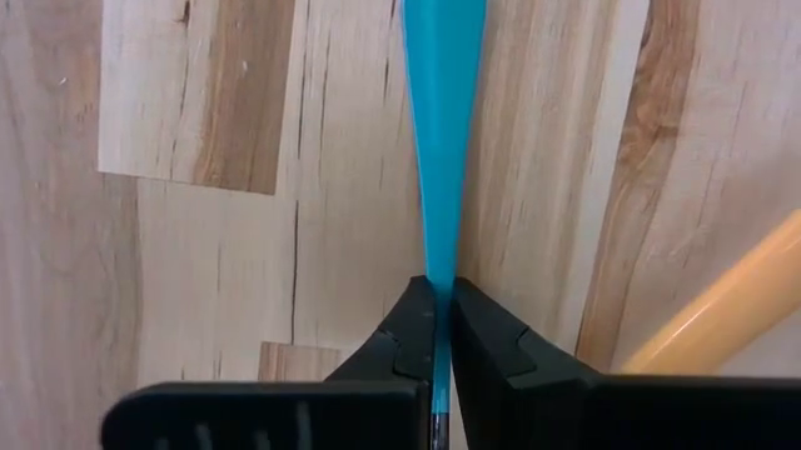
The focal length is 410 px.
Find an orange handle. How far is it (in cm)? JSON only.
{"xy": [752, 298], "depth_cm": 10.9}
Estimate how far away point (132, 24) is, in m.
0.092
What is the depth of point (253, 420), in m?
0.035
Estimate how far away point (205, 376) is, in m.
0.108
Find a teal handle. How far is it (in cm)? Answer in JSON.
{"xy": [443, 23], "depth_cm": 9.3}
